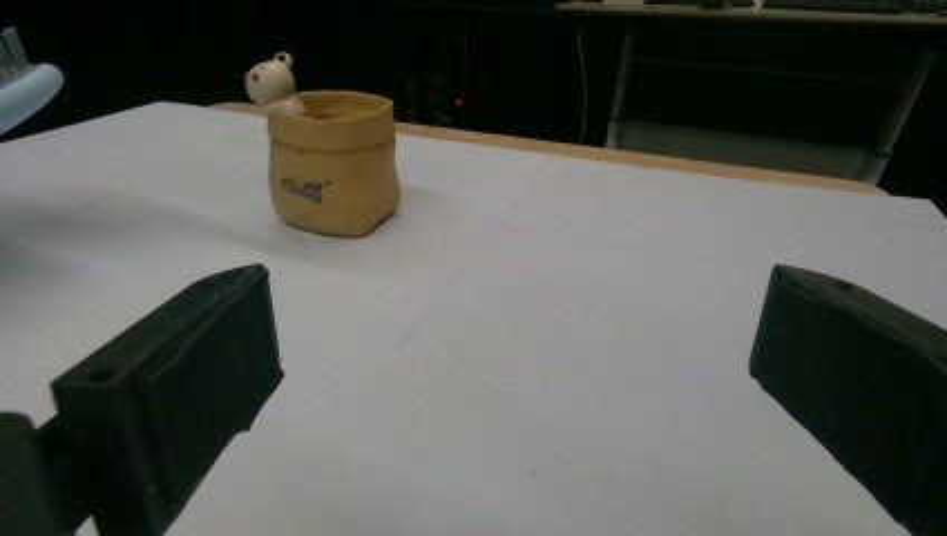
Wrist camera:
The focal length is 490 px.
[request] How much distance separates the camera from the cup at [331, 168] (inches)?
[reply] approx. 11.3 inches
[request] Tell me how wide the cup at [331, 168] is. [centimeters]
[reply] approx. 7.8 centimeters
